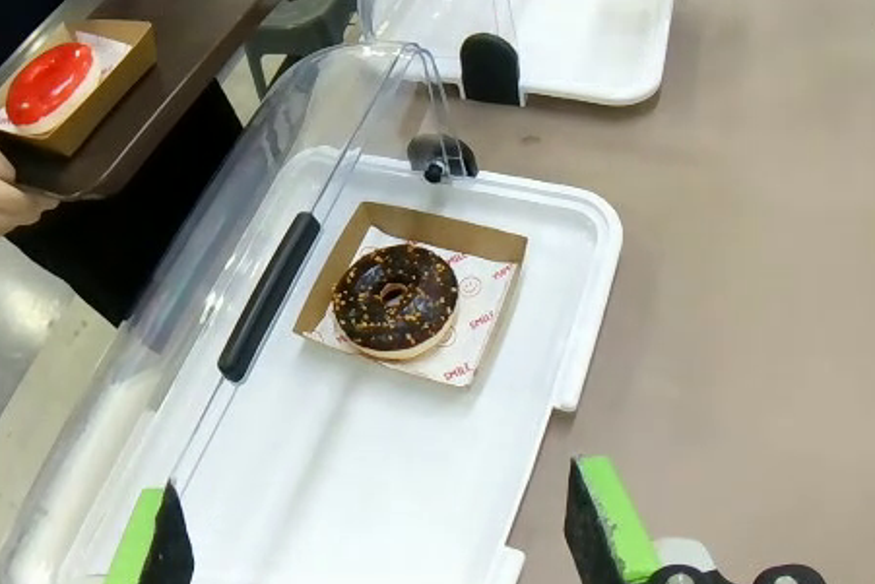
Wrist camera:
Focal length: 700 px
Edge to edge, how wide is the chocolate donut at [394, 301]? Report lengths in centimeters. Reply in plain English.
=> The estimated width of the chocolate donut at [394, 301] is 9.2 cm.
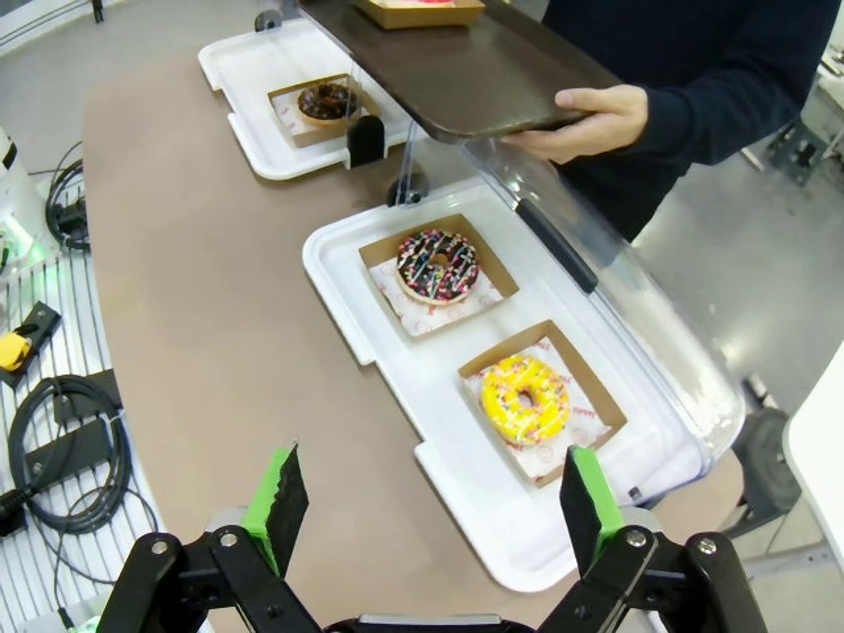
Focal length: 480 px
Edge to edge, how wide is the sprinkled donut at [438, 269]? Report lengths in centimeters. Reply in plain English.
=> The estimated width of the sprinkled donut at [438, 269] is 9.2 cm.
